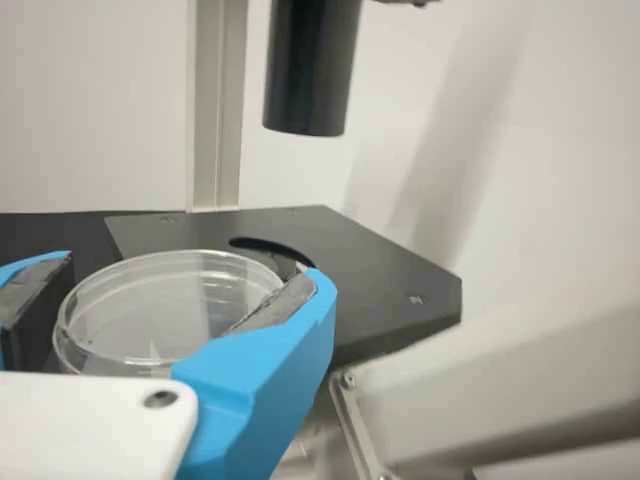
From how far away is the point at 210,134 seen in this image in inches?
15.53

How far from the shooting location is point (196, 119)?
383 mm

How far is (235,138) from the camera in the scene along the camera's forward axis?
412 mm

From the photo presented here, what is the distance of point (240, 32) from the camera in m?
0.37

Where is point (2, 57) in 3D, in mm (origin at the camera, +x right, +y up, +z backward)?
(-639, 365, -882)

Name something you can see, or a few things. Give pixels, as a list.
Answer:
- dark objective tube (305, 65)
- clear round petri dish (164, 305)

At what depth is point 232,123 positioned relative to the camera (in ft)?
1.33

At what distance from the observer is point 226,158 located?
1.355 ft

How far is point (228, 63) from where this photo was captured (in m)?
0.38

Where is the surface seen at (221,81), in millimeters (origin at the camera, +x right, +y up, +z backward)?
(-86, 137, -381)

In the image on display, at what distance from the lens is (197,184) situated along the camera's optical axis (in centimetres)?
40.5
